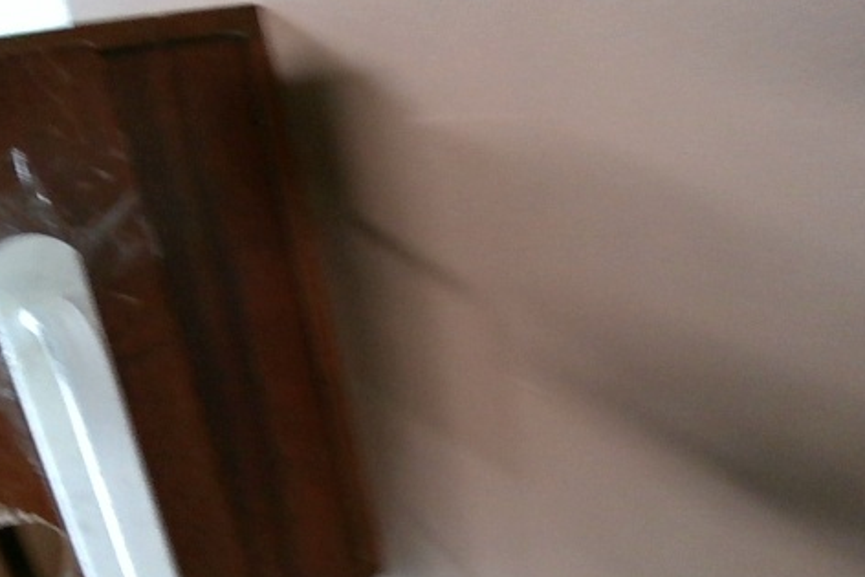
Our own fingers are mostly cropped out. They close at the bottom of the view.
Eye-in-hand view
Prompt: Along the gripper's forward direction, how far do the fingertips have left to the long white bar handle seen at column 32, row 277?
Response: 10 cm

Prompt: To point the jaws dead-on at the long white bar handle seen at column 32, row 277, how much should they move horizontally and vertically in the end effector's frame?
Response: left by 10 cm; up by 6 cm

